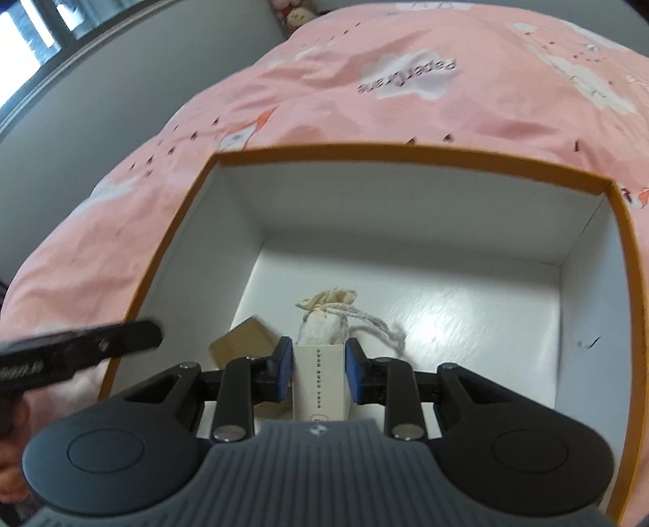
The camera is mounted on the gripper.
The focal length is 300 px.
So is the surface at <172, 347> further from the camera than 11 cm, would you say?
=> Yes.
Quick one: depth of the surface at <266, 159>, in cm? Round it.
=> About 21 cm.
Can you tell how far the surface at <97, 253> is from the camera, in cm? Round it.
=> About 26 cm.
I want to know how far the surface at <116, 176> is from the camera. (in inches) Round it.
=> About 16 in.
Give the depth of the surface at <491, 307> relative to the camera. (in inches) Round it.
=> About 8 in.
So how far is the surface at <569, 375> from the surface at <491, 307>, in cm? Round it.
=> About 9 cm.
